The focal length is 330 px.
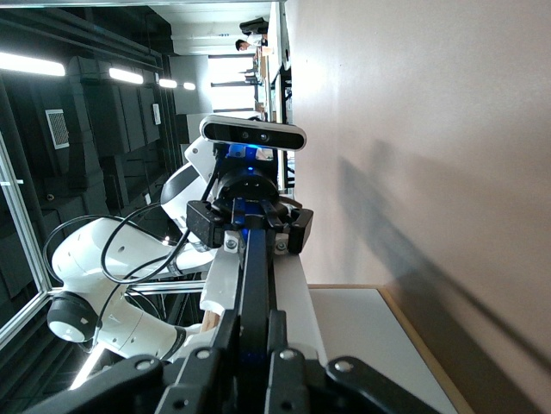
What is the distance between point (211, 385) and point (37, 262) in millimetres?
1692

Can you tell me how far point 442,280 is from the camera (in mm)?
272

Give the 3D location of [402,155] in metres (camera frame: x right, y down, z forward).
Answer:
(0.126, -0.053, 0.335)

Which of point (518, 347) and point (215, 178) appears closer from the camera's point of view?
point (518, 347)

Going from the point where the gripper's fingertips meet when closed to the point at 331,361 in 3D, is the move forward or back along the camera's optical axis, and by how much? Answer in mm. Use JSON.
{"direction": "back", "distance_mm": 48}

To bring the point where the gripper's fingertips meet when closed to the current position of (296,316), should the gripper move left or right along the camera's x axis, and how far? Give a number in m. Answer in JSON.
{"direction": "right", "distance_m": 0.022}

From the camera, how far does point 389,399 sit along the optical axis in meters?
0.095

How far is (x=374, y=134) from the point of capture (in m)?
0.415

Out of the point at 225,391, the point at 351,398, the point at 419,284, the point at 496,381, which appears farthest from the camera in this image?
the point at 419,284

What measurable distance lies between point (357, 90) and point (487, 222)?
31.1cm

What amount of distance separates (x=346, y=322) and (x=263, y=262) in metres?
0.172

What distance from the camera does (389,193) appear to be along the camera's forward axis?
37.7 centimetres

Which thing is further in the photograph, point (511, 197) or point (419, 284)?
point (419, 284)

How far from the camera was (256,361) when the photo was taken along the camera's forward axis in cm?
13.5

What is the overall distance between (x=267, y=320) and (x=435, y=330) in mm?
202

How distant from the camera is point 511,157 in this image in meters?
0.188

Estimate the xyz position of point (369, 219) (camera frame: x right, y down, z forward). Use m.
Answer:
(0.124, 0.015, 0.450)

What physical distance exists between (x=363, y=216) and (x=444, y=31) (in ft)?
0.900

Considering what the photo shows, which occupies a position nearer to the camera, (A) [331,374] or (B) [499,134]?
(A) [331,374]

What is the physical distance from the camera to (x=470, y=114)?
223 mm

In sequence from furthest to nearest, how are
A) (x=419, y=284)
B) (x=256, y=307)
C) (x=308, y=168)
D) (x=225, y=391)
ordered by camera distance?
(x=308, y=168), (x=419, y=284), (x=256, y=307), (x=225, y=391)

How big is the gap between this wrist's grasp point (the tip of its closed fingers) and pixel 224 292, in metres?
0.076

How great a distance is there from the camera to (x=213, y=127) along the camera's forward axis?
1.065ft

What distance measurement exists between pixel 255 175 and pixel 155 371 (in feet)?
0.735

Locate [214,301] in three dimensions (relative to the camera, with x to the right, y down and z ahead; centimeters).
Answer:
(-4.3, 6.4, 22.8)

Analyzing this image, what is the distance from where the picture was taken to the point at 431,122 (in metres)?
0.275

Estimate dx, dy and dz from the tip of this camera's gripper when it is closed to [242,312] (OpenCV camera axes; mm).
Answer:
(-6, -10, -5)
